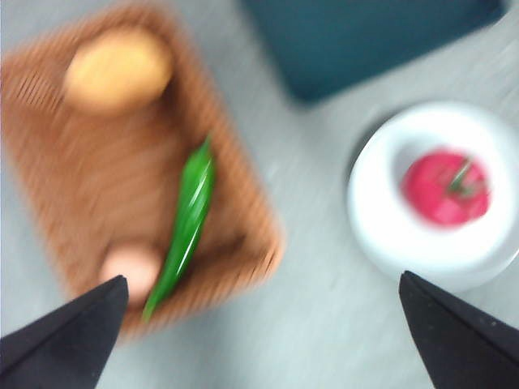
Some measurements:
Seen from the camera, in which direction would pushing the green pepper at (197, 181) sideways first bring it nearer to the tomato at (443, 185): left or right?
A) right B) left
A
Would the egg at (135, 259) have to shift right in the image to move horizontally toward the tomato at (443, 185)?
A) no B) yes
B
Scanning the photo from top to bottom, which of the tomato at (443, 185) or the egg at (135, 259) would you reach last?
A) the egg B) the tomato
A
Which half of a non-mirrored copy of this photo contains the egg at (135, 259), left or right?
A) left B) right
A
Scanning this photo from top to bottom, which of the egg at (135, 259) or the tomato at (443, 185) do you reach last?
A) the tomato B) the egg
B
